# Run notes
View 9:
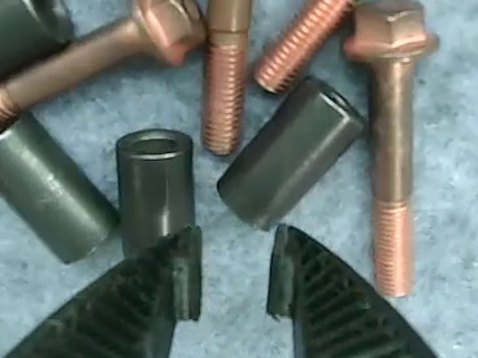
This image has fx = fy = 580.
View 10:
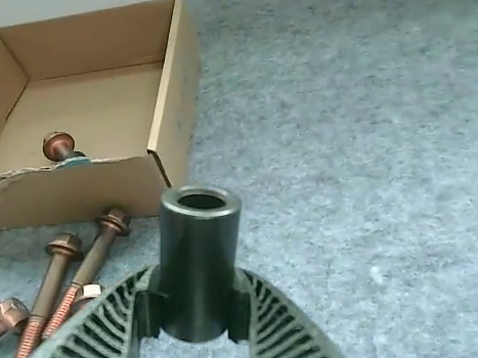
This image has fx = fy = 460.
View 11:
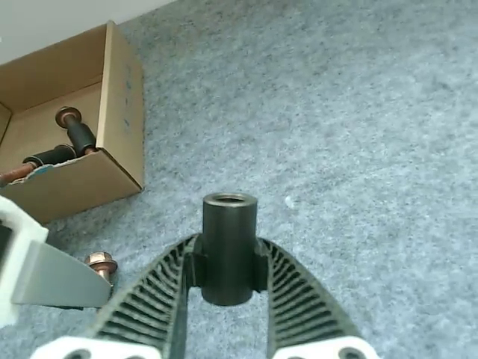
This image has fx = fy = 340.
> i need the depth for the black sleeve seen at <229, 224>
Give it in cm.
10.8 centimeters.
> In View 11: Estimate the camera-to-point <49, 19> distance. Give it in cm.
37.6 centimeters.
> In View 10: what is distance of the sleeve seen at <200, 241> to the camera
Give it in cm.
9.7 centimeters.
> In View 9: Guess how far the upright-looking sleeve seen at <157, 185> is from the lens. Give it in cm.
13.1 centimeters.
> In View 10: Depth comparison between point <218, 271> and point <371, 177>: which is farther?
Point <371, 177>.
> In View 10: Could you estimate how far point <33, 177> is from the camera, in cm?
23.1 centimeters.
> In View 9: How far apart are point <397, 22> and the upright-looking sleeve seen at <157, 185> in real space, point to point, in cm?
6.2 centimeters.
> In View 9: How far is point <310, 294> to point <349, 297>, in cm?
0.7 centimeters.
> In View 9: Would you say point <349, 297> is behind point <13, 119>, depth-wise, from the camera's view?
No.
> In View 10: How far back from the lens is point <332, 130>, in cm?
27.9 centimeters.
